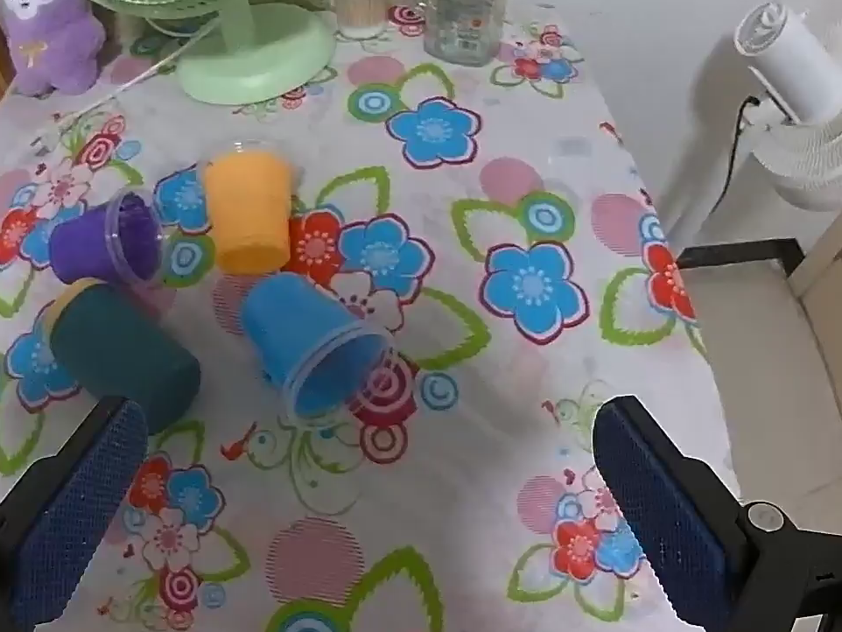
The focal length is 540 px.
Can you estimate how far the white floor fan near (812, 128) is from the purple cup near (112, 242)? I need it in cm. Use a full sentence.
Taking depth into account, the purple cup near (112, 242) and the white floor fan near (812, 128) are 78.8 centimeters apart.

The blue cup near (317, 349) — how long is it? I need it in cm. Use a full sentence.
The estimated length of the blue cup near (317, 349) is 9.0 centimeters.

So how long's the orange cup near (249, 179)? I need it in cm. Use a full sentence.
The true length of the orange cup near (249, 179), not its pixel size, is 9.4 centimeters.

Which one is more distant from the lens: the purple plush toy near (54, 33) or the orange cup near (249, 179)? Use a full sentence.
Checking the purple plush toy near (54, 33) against the orange cup near (249, 179), the farther from the camera turns out to be the purple plush toy.

How much jaw opening does the blue cup near (317, 349) require? I need it in cm. Use a full sentence.
The physical width of the blue cup near (317, 349) comes out to 6.1 centimeters.

3.2 centimeters of clearance, enough for the orange cup near (249, 179)?
no

At what distance from the camera does the white floor fan near (812, 128) appear? I need it in cm. Use a full sentence.
Seen from the camera, the white floor fan near (812, 128) lies at a depth of 51.2 centimeters.

